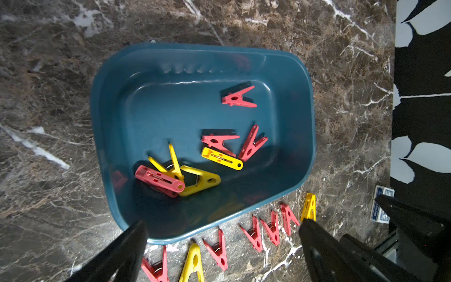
<question>If a perception system reported the red peg at [254, 237]'s side relative to the gripper in the camera view with left and right swapped by a bug, which side would it report, right or left?
A: left
B: right</question>
<answer>A: left</answer>
<question>Suppose the red peg at [254, 237] is slid to the right in the camera's view while the gripper stays still. Relative to the gripper, is the red peg at [254, 237] moving toward it or away from it?
A: away from it
B: toward it</question>
<answer>A: away from it</answer>
